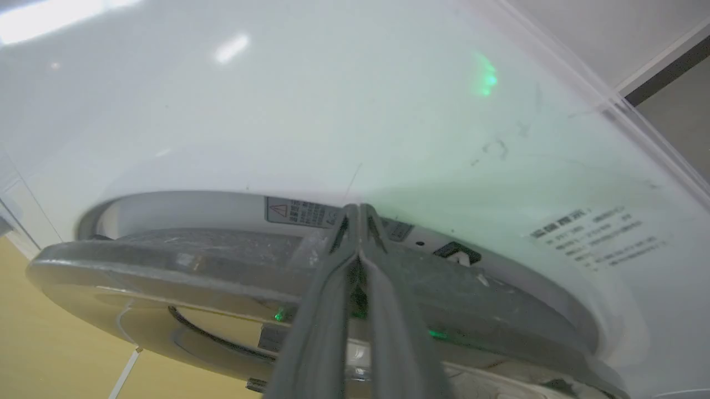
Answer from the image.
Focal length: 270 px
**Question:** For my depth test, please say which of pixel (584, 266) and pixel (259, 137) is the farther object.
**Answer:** pixel (584, 266)

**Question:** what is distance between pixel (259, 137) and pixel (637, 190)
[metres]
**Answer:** approximately 0.121 m

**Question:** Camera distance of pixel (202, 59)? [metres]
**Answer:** approximately 0.069 m

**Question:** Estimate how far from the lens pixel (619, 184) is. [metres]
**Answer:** approximately 0.082 m

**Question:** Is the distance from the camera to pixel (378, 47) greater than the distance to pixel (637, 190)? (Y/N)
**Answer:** N

